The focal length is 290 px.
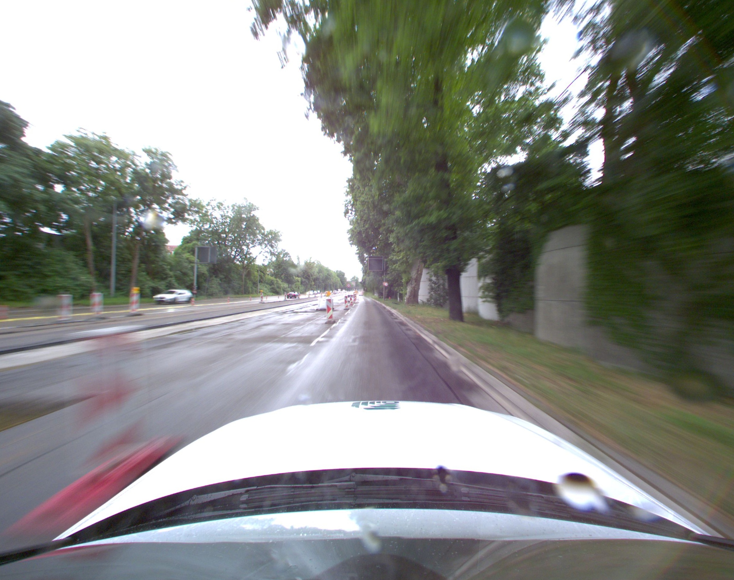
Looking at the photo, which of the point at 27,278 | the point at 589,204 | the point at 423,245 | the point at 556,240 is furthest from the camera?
the point at 27,278

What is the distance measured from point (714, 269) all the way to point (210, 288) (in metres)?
50.6

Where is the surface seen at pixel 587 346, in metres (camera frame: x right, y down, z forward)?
(5.29, 1.33, 6.91)

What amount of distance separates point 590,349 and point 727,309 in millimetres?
2334

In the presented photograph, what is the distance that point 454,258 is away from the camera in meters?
13.6

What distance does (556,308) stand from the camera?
8597 millimetres

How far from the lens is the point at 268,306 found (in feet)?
94.1

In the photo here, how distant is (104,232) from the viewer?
31.8 meters

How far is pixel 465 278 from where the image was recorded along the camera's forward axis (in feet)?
72.8

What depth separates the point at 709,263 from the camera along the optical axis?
5.62 m

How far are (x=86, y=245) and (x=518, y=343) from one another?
39031 mm

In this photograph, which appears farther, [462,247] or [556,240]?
[462,247]

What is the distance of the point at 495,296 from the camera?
14367 mm

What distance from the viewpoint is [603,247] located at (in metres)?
6.76

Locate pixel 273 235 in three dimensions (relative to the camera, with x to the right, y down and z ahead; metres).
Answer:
(-18.50, -10.52, 57.49)

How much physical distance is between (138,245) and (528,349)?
37051 millimetres

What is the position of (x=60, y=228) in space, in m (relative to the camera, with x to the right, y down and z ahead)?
(-28.98, -5.71, 27.95)

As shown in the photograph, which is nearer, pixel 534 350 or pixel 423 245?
pixel 534 350

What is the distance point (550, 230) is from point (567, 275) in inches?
62.0

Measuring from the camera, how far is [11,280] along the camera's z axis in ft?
67.6

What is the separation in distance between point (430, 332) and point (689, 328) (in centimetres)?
598

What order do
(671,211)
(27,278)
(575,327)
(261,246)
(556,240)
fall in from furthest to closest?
(261,246) > (27,278) > (556,240) > (575,327) > (671,211)

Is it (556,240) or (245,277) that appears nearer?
(556,240)
